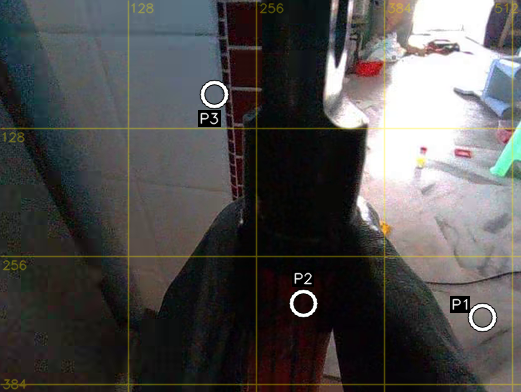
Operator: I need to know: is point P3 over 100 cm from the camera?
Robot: No
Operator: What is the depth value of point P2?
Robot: 7.4 cm
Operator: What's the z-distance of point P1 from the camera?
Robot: 89.5 cm
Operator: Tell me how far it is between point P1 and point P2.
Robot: 104.9 cm
